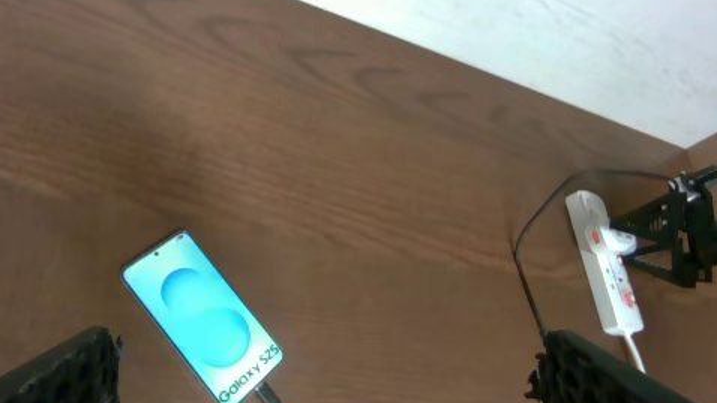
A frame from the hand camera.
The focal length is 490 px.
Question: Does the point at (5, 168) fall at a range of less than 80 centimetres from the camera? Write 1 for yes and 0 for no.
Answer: 1

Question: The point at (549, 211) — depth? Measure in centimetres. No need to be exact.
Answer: about 72 centimetres

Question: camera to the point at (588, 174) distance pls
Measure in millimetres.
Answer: about 821 millimetres

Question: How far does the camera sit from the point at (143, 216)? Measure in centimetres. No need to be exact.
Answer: about 42 centimetres

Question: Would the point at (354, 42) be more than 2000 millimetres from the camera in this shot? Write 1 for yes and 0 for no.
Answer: 0

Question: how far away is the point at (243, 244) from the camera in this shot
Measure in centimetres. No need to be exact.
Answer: about 46 centimetres

